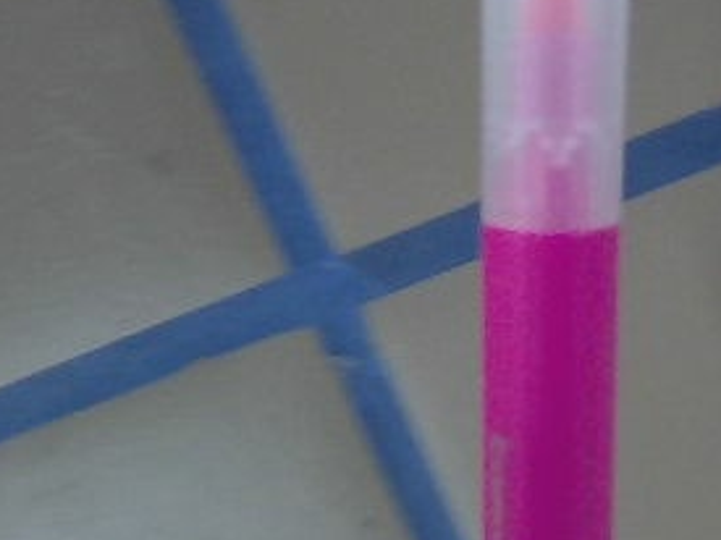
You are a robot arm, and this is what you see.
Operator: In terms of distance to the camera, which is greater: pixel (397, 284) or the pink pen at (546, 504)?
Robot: pixel (397, 284)
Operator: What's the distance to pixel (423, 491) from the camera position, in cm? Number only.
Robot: 23.3
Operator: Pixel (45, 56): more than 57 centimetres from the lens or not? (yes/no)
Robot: no
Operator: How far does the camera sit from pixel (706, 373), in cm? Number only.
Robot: 22.1
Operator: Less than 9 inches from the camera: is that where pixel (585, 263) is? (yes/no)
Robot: yes
